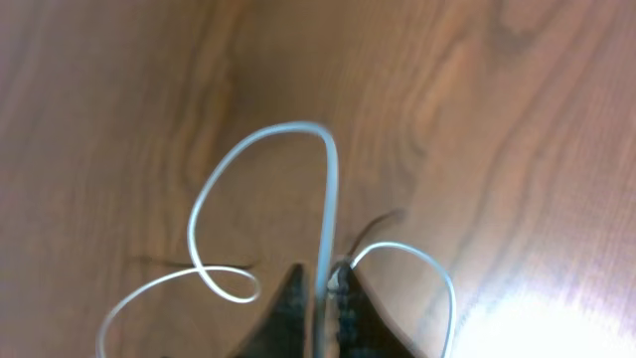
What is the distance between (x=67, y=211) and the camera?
1.034ft

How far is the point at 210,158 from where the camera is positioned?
11.48 inches

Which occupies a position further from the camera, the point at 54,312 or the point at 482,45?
the point at 54,312

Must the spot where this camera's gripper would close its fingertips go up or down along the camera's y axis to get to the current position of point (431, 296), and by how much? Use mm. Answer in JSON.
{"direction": "down", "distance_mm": 59}

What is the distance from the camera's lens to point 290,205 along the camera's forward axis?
0.907ft

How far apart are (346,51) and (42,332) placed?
39.2cm

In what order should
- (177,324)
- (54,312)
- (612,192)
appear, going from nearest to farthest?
1. (612,192)
2. (177,324)
3. (54,312)

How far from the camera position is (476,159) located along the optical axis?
252 millimetres

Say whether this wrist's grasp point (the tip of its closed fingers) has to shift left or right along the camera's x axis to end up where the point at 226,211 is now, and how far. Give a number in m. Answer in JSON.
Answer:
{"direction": "left", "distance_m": 0.079}

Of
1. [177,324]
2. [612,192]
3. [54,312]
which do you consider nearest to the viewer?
[612,192]

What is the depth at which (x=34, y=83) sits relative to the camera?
0.33 meters

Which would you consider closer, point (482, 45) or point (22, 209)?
point (482, 45)

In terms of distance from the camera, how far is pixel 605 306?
230 mm

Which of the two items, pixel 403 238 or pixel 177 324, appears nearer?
pixel 403 238

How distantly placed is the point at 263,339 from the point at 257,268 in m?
0.22

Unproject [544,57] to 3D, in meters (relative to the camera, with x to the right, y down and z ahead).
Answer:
(0.178, -0.094, 0.248)

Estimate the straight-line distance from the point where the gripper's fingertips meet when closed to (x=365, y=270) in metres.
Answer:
0.18

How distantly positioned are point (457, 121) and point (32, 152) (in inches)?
16.13

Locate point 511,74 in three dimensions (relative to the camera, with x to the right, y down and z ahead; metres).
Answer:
(0.154, -0.081, 0.252)

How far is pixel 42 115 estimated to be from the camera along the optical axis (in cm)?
32.7

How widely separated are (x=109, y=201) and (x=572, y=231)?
39.5cm

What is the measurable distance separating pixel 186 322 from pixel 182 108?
194mm

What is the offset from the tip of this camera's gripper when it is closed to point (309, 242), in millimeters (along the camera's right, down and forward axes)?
(-4, 19, 177)

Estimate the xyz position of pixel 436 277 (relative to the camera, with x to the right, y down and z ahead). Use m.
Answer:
(0.095, 0.079, 0.252)

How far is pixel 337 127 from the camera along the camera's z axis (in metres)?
0.27

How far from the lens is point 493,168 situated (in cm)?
25.0

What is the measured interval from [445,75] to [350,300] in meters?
0.24
